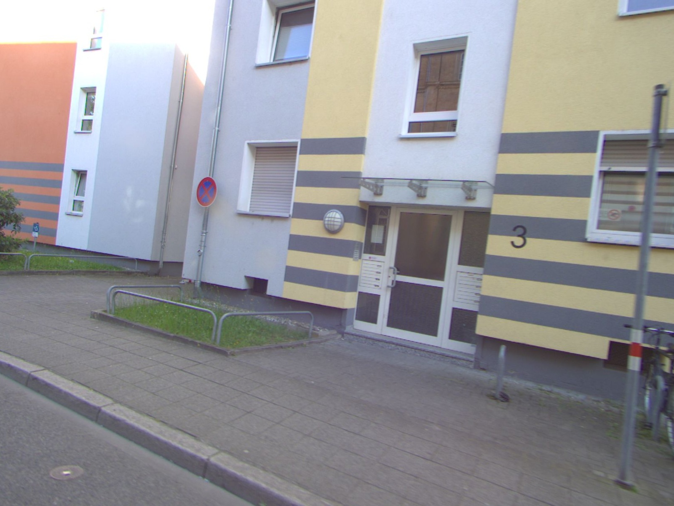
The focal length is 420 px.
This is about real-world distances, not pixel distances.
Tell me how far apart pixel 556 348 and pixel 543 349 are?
222mm

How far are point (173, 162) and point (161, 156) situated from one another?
39 cm

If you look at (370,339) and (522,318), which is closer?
(522,318)

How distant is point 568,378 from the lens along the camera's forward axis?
5625 mm

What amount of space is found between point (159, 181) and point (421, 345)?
32.3 ft

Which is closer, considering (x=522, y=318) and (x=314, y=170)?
(x=522, y=318)

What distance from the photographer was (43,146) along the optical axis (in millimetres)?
14844

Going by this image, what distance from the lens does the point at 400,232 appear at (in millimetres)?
7068

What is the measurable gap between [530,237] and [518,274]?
1.63 ft

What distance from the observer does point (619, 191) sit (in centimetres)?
582

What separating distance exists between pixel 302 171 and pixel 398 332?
10.5ft

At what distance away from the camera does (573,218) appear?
18.5 feet

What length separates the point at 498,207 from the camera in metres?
6.01

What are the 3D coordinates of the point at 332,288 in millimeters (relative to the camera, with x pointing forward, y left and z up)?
(7034, 74, -577)

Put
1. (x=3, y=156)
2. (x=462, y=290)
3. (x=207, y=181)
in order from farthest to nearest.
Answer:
(x=3, y=156)
(x=207, y=181)
(x=462, y=290)

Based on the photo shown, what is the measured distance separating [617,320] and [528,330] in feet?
3.31

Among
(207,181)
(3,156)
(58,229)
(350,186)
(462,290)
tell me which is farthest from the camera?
(3,156)

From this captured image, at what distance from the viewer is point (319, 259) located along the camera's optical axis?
723cm

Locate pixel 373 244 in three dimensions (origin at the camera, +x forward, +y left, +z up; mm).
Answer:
(7294, -616, 139)

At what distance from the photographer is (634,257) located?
531 centimetres

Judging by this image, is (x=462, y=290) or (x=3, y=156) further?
(x=3, y=156)

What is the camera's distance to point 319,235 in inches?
286

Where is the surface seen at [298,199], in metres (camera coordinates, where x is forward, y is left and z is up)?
(7.48, 0.70, 0.93)
